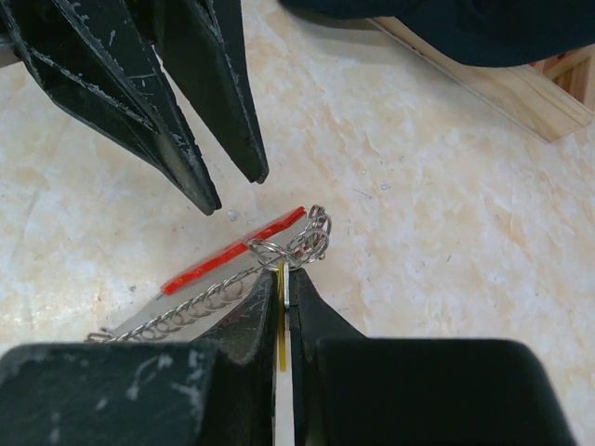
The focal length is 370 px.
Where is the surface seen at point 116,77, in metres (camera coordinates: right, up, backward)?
(-0.053, 0.043, -0.105)

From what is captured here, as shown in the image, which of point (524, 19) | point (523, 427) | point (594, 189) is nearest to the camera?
point (523, 427)

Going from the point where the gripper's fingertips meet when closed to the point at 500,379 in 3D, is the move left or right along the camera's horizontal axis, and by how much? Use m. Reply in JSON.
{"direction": "right", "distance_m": 0.022}

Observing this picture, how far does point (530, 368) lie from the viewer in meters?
0.033

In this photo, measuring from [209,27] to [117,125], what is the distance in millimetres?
54

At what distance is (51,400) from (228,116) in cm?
12.1

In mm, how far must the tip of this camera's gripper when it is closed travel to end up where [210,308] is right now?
129

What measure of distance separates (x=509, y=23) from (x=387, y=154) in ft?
0.492

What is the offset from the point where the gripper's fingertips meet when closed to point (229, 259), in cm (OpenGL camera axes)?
(-4.8, -0.5, -12.6)

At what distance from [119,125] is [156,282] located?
0.144 metres

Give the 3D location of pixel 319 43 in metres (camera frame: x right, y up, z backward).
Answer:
(0.022, 0.181, -0.358)

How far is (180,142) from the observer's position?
0.121m

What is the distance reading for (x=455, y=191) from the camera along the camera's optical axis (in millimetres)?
366

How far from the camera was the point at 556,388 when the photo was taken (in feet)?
0.106

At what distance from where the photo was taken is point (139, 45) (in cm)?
10.5

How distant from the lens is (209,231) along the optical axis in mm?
278

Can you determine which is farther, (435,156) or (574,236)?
(574,236)

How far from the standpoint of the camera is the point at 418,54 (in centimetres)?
39.5

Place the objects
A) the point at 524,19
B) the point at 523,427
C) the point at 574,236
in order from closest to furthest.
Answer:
the point at 523,427
the point at 524,19
the point at 574,236

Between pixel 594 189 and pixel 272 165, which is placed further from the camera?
pixel 594 189

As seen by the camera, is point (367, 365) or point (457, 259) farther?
point (457, 259)

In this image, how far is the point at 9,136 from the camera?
0.823 ft

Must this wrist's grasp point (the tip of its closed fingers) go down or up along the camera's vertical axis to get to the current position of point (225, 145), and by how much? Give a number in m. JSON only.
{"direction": "up", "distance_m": 0.054}

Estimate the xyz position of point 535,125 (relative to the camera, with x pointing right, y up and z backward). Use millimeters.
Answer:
(273, 115, -414)

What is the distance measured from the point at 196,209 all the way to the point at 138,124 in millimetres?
148

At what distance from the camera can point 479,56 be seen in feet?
1.087

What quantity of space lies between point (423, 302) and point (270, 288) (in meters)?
0.245
